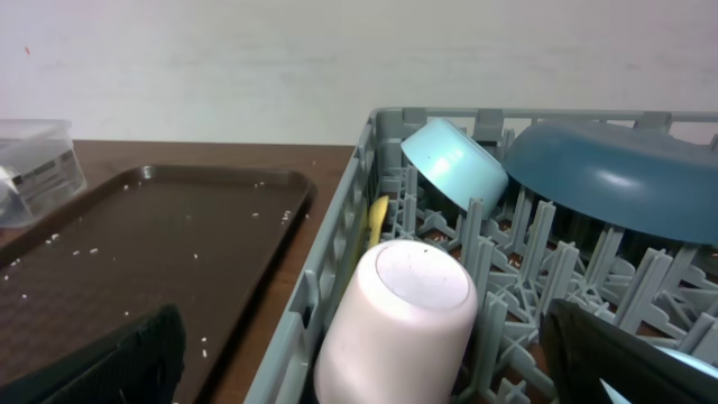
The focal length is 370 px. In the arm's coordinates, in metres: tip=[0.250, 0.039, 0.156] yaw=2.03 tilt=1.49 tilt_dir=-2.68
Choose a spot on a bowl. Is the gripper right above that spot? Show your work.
Bowl: pixel (460, 167)
Where the gripper would land: below the image
Offset right in the image ~ 0.091 m
Offset up in the image ~ 0.237 m
Image right, in the arm's axes = (cos(yaw), sin(yaw)) = (cos(2.03), sin(2.03)) = (-0.443, 0.896)
Image up, in the arm's axes = (-sin(yaw), cos(yaw)) = (-0.896, -0.443)
Move = offset right * image right + offset up * image up = 0.091 * (-0.443, 0.896) + 0.237 * (-0.896, -0.443) = (-0.253, -0.023) m
Goal = tip + move = (0.250, 0.039) + (-0.253, -0.023) = (-0.003, 0.016) m
Length of the move = sqrt((-0.253)**2 + (-0.023)**2) = 0.254 m
Lined up (within 0.02 m)? 0.254 >= 0.02, so no
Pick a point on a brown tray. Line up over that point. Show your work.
Brown tray: pixel (79, 290)
Where the gripper would land: below the image
Offset right in the image ~ -0.276 m
Offset up in the image ~ 0.192 m
Image right, in the arm's axes = (cos(yaw), sin(yaw)) = (cos(2.03), sin(2.03)) = (-0.443, 0.896)
Image up, in the arm's axes = (-sin(yaw), cos(yaw)) = (-0.896, -0.443)
Move = offset right * image right + offset up * image up = -0.276 * (-0.443, 0.896) + 0.192 * (-0.896, -0.443) = (-0.050, -0.332) m
Goal = tip + move = (0.250, 0.039) + (-0.050, -0.332) = (0.200, -0.293) m
Length of the move = sqrt((-0.050)**2 + (-0.332)**2) = 0.336 m
Lined up before moving (within 0.02 m)? 0.336 >= 0.02, so no
